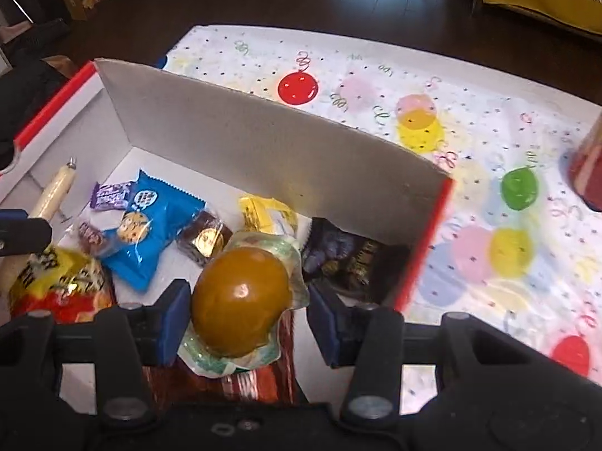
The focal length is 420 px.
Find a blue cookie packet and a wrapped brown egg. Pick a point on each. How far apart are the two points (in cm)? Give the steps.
Blue cookie packet: at (147, 225), depth ≈ 30.3 cm
Wrapped brown egg: at (242, 300), depth ≈ 13.7 cm
Gap across the image ≈ 7.4 cm
Depth gap = 30.3 − 13.7 = 16.6 cm
Straight-line distance = √(gap across the image² + depth gap²) = √(7.4² + 16.6²) = 18.2 cm
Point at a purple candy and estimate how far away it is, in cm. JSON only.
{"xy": [111, 195], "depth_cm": 35.2}
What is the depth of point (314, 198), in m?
0.303
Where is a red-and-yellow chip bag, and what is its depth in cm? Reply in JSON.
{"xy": [63, 286], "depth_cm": 25.3}
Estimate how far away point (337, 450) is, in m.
0.049
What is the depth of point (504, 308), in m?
0.262
